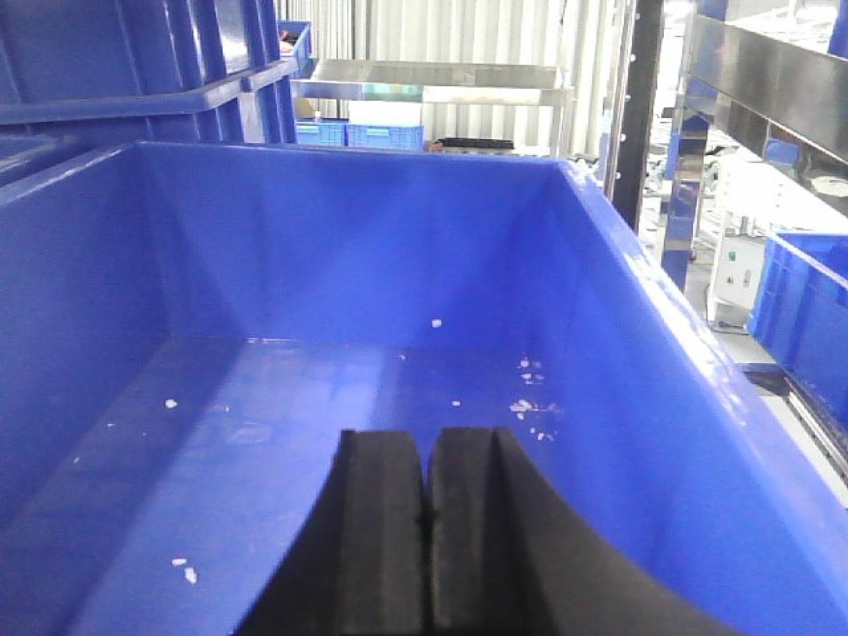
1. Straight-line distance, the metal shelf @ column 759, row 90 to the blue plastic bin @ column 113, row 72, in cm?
57 centimetres
